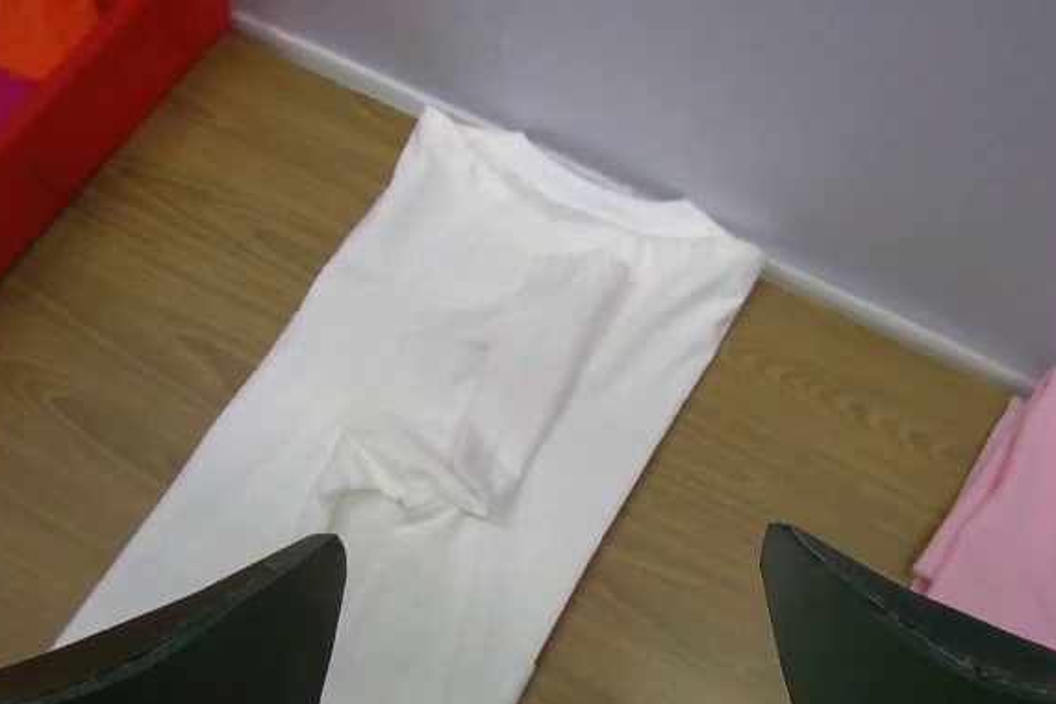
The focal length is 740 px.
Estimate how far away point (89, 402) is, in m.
0.474
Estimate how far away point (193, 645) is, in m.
0.091
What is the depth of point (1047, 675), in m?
0.074
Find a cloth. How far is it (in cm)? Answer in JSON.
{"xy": [458, 408], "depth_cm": 46.8}
